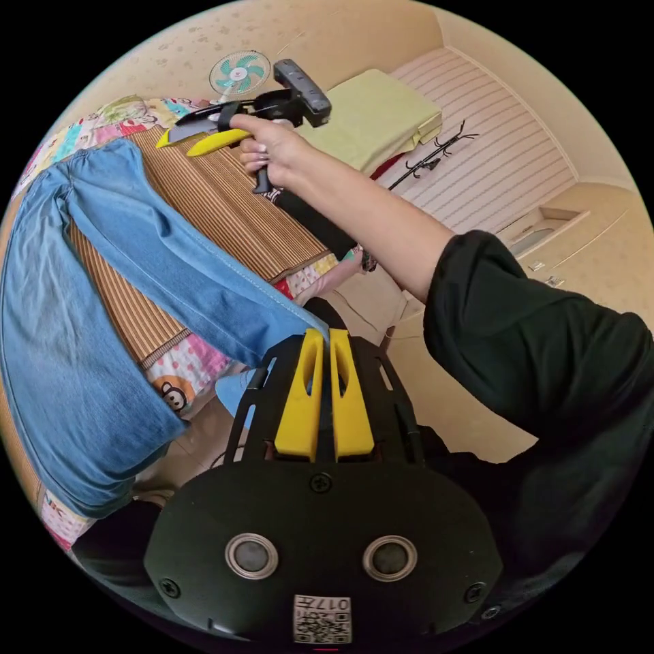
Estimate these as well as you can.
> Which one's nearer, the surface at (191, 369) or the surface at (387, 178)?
surface at (191, 369)
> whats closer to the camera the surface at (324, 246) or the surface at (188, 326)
surface at (188, 326)
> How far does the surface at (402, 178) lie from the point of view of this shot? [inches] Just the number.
60.5
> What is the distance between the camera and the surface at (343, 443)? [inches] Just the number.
2.5
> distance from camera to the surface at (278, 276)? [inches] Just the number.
14.7
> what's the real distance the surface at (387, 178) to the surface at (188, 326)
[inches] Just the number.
91.9
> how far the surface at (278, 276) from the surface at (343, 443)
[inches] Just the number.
14.3
